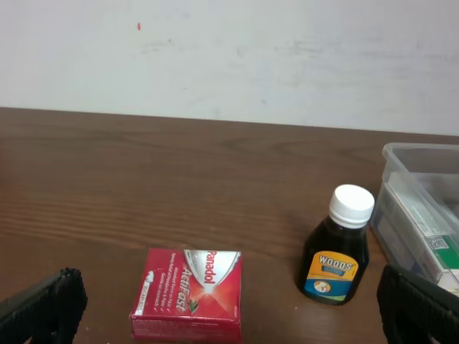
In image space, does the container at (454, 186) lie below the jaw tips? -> No.
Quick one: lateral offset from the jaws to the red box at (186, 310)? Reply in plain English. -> 2.8 cm to the left or so.
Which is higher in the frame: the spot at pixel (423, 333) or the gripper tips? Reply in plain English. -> The gripper tips are higher in the frame.
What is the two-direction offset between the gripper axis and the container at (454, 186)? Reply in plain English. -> Move 26.5 cm to the right and 9.8 cm down.
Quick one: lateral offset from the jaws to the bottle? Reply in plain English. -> 8.9 cm to the right or so.
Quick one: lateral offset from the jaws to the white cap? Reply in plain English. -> 9.5 cm to the right or so.
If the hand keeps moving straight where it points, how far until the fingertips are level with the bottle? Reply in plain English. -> 12.3 cm in the pointing direction.
